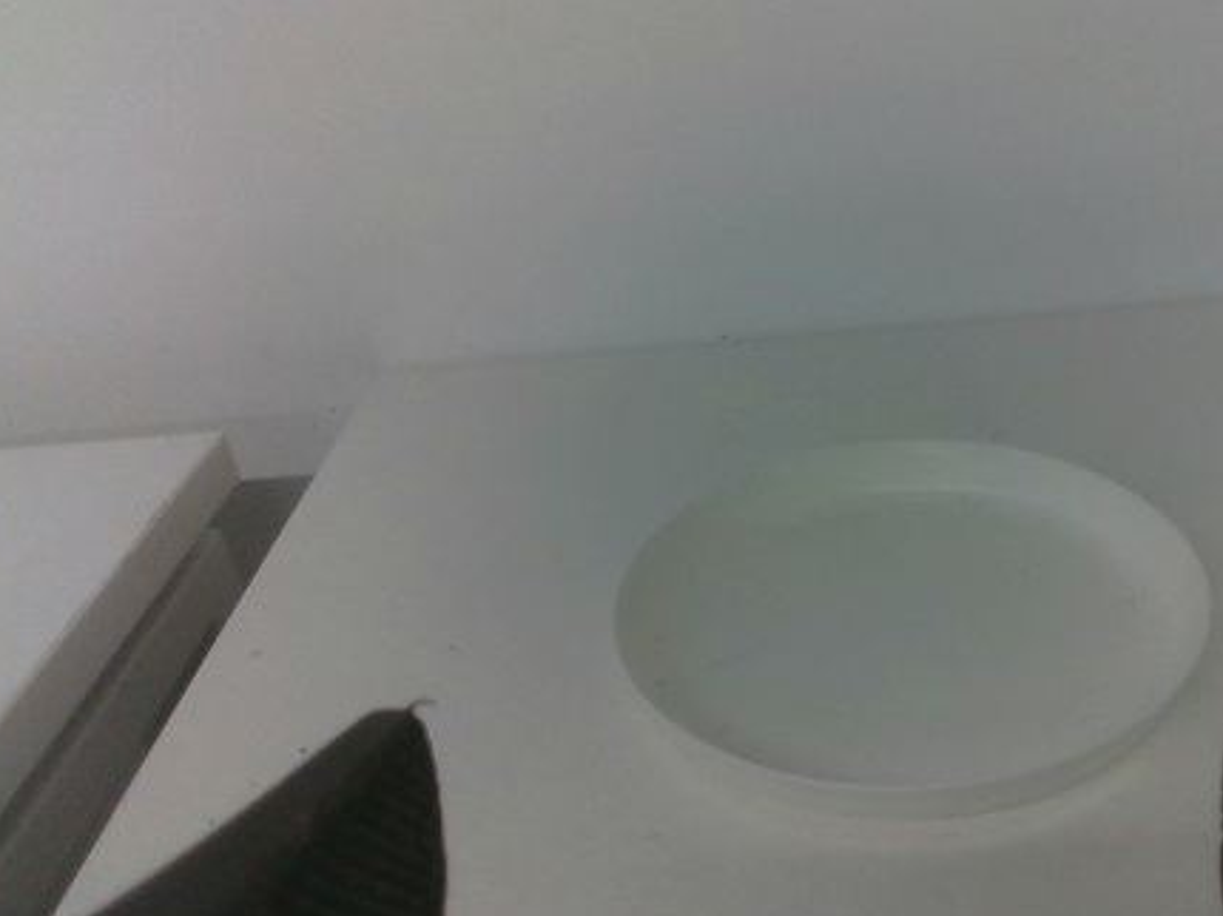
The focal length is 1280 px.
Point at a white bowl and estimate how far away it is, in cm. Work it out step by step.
Location: (911, 610)
Edge pixels: (623, 582), (1202, 650)
Apparent size = √((1202 - 623)² + (650 - 582)²) = 583 px
Real size ≈ 18.1 cm
Depth = focal length × real size / apparent size = 1280 × 18.1 / 583 = 39.7 cm
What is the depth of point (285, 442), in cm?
65.6
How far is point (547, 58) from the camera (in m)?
0.565
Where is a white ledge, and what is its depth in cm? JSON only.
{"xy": [24, 590], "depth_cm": 47.1}
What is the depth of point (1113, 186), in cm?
60.2
